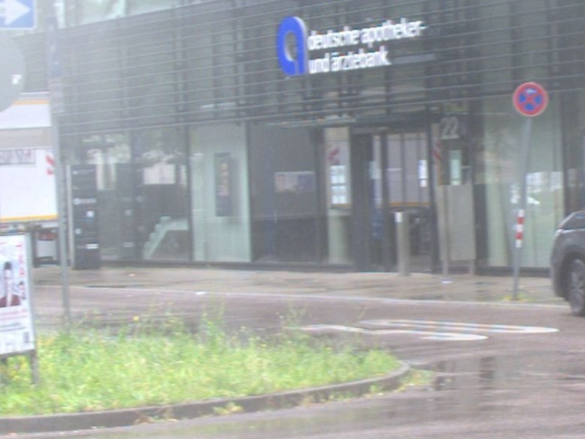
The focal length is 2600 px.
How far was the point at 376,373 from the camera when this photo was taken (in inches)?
824

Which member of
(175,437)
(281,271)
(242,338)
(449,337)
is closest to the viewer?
(175,437)

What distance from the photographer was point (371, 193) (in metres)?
51.4

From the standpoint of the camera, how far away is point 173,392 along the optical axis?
18.8 meters

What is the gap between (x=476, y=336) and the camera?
27715 millimetres

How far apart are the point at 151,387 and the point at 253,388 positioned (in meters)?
0.77

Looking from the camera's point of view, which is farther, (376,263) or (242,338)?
(376,263)

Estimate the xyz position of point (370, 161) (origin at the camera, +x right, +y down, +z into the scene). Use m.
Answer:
(1.55, -1.13, 51.25)

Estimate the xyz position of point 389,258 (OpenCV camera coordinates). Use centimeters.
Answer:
(167, 66, 4446)

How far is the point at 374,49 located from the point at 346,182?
8.37 m

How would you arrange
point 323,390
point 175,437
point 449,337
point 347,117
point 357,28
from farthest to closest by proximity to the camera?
point 347,117 → point 357,28 → point 449,337 → point 323,390 → point 175,437

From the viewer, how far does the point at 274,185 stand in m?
47.8

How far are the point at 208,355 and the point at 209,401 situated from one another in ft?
7.38

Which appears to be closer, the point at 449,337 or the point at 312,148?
the point at 449,337

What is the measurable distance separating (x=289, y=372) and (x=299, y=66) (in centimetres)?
2790

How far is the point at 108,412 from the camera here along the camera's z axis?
58.9 ft

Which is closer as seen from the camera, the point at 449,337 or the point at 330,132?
the point at 449,337

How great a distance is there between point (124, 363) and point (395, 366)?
2238mm

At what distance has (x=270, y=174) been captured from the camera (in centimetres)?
5464

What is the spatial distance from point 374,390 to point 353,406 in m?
0.55

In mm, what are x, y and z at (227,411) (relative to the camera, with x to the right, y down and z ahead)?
(-459, 1357, 18470)

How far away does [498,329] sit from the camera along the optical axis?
28325 millimetres

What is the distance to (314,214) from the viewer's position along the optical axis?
2075 inches
